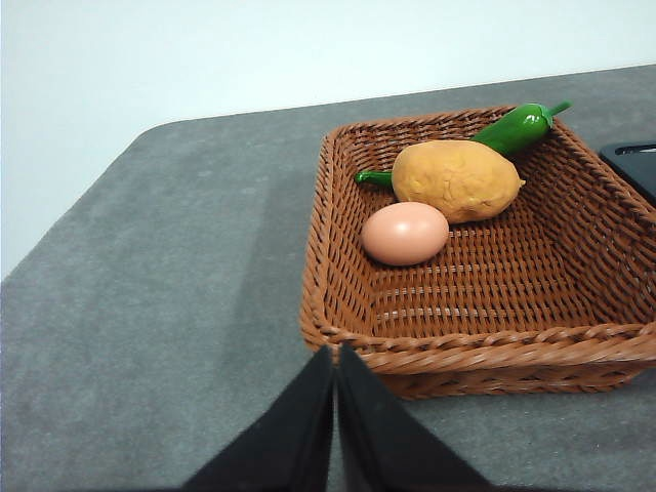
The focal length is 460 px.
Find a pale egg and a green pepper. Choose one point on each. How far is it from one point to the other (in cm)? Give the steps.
Pale egg: at (404, 233), depth: about 30.6 cm
Green pepper: at (519, 126), depth: about 36.7 cm
Offset in the image plane: about 13.0 cm
Depth offset = 36.7 - 30.6 = 6.1 cm
Straight-line distance = sqrt(offset in the image plane^2 + depth offset^2) = sqrt(13.0^2 + 6.1^2) = 14.4 cm
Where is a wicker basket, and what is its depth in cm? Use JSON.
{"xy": [339, 297], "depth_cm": 25.4}
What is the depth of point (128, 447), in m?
0.243
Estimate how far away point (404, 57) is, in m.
0.681
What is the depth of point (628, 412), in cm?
22.9
